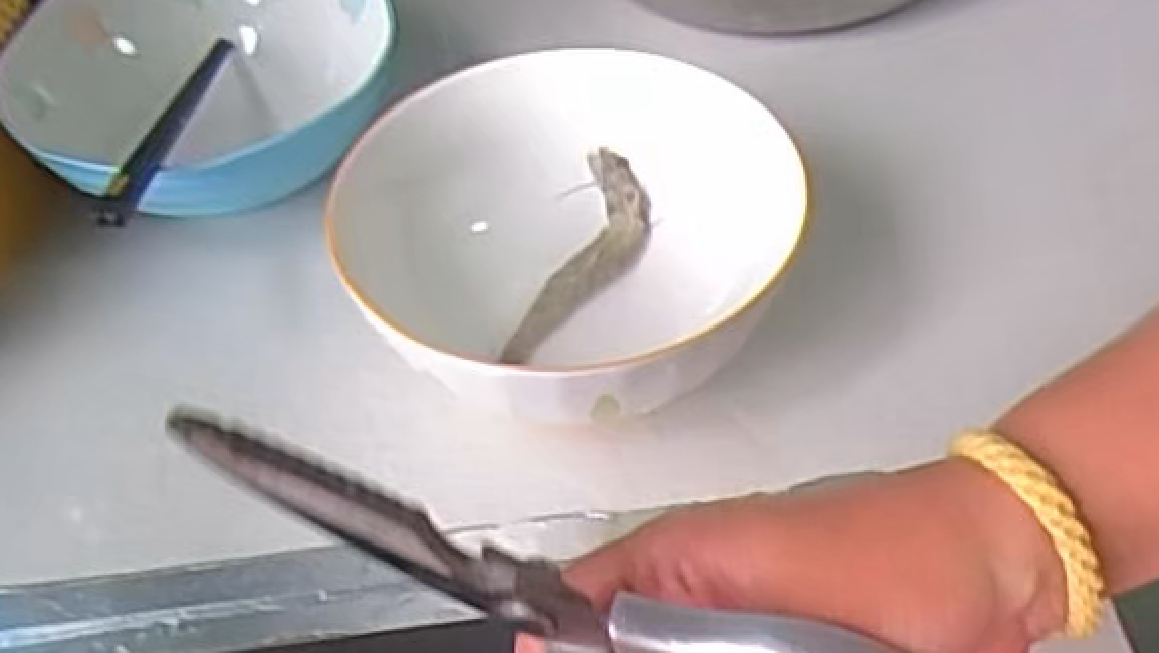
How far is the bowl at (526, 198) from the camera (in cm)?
56.6
